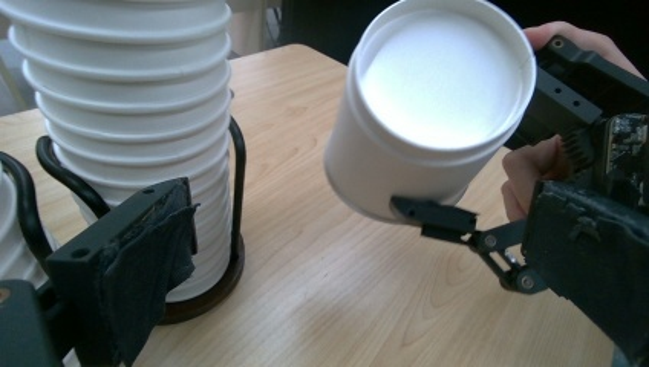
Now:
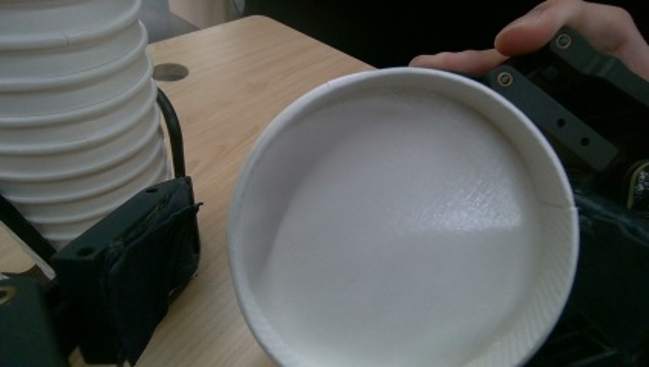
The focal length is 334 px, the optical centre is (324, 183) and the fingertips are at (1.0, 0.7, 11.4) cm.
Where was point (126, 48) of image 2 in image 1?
[217, 80]
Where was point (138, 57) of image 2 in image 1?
[223, 87]
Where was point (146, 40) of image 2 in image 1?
[229, 73]
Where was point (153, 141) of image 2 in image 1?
[223, 159]
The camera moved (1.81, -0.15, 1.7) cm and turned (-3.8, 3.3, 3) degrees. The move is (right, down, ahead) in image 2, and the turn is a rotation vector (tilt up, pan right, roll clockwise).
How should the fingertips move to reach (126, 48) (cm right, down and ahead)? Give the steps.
Same point in image 1: (217, 80)
Lens distortion: small
With the camera's turn undone = (217, 80) rotated by (3.8, -3.3, -3) degrees = (186, 59)
Parallax in x = 186 - 126 = 60 px
Pixels from centre = 186 - 324 = -138 px
Depth = (focal length * move right - pixels from centre * move ahead) / parallax = (334 * 1.81 - (-138) * 1.7) / 60 = (604.54 - (-234.6)) / 60 = 839.14 / 60 = 14.0 cm
Right of the camera ~ -8.4 cm
Down from the camera ~ -5.8 cm
From the fingertips = (right, down, depth) - fingertips = (-8.4, -5.8, 14.0) - (1.0, 0.7, 11.4) = (-9.4, -6.5, 2.6) cm
Between the fingers? no
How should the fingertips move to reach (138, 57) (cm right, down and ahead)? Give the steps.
Same point in image 1: (223, 87)
Lens distortion: small
With the camera's turn undone = (223, 87) rotated by (3.8, -3.3, -3) degrees = (193, 67)
Parallax in x = 193 - 138 = 55 px
Pixels from centre = 193 - 324 = -131 px
Depth = (focal length * move right - pixels from centre * move ahead) / parallax = (334 * 1.81 - (-131) * 1.7) / 55 = (604.54 - (-222.7)) / 55 = 827.24 / 55 = 15.0 cm
Right of the camera = (x - centre x) * depth / focal length = (138 - 324) * 15.0 / 334 = -8.4 cm
Down from the camera = (y - centre y) * depth / focal length = (57 - 183) * 15.0 / 334 = -5.7 cm
From the fingertips = (right, down, depth) - fingertips = (-8.4, -5.7, 15.0) - (1.0, 0.7, 11.4) = (-9.4, -6.4, 3.6) cm
Between the fingers? no
